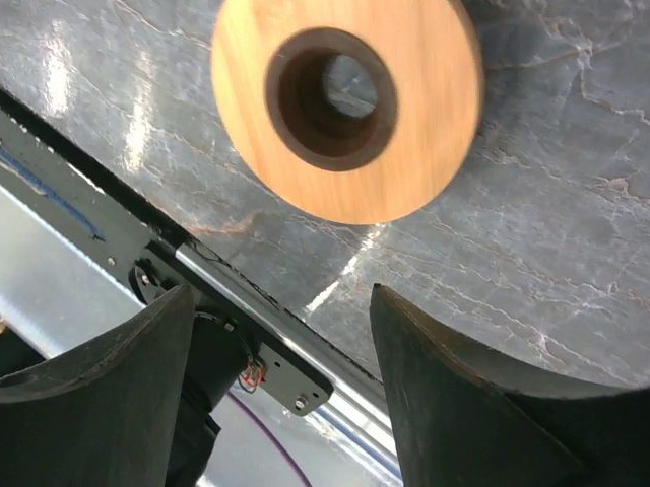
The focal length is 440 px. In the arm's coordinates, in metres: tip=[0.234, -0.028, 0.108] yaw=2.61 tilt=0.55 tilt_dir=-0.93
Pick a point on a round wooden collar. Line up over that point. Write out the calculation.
Round wooden collar: pixel (359, 169)
Going straight down, the gripper lands at: (362, 193)
Gap right in the picture ≈ -0.003 m
Gap up in the picture ≈ 0.011 m
Picture right, in the arm's axes = (cos(yaw), sin(yaw)) = (cos(2.61), sin(2.61)) = (-0.862, 0.507)
Picture up, in the arm's axes = (-sin(yaw), cos(yaw)) = (-0.507, -0.862)
Move = gap right * picture right + gap up * picture up = -0.003 * (-0.862, 0.507) + 0.011 * (-0.507, -0.862) = (-0.003, -0.011) m
New position = tip + move = (0.234, -0.028) + (-0.003, -0.011) = (0.231, -0.039) m
Length of the move = sqrt((-0.003)^2 + (-0.011)^2) = 0.011 m
Lined up before the move (within 0.02 m)? 0.011 < 0.02, so yes
